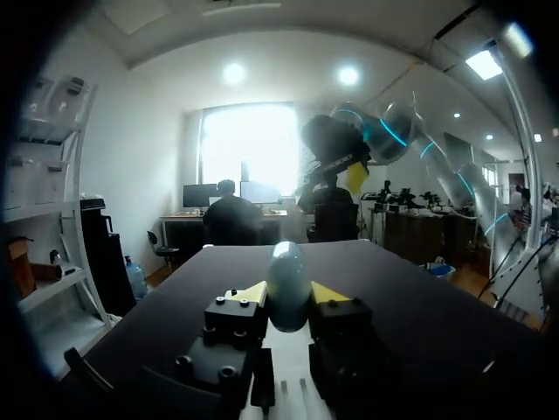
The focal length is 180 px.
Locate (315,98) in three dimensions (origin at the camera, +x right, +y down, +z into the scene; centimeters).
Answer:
(43.9, -181.2, 245.4)

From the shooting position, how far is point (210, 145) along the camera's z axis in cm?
267.1

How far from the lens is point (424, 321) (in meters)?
0.195

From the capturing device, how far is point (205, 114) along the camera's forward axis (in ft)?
8.515

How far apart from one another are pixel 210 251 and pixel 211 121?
2789 millimetres

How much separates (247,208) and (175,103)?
2220mm

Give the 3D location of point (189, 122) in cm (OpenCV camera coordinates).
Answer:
(-169.2, -159.1, 256.9)

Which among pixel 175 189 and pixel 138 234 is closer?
pixel 138 234

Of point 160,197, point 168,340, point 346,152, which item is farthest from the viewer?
point 160,197

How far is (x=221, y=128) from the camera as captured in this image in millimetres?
2638

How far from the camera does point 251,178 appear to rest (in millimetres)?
2746

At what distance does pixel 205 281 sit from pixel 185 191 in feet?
8.192

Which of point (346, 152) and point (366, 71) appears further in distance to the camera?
point (366, 71)

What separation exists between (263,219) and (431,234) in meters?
1.762

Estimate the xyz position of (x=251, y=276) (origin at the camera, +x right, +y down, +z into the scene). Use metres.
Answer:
(-0.089, 0.154, 0.435)

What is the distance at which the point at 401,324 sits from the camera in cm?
20.7

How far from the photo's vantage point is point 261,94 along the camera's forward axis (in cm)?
231.9

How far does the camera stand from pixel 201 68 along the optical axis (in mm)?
1512

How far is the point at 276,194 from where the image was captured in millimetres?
2513

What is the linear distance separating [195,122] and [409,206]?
3.390m

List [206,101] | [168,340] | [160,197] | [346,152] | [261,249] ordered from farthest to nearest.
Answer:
[206,101], [160,197], [261,249], [346,152], [168,340]

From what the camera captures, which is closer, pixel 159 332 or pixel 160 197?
pixel 159 332

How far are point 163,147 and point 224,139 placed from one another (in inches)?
38.89
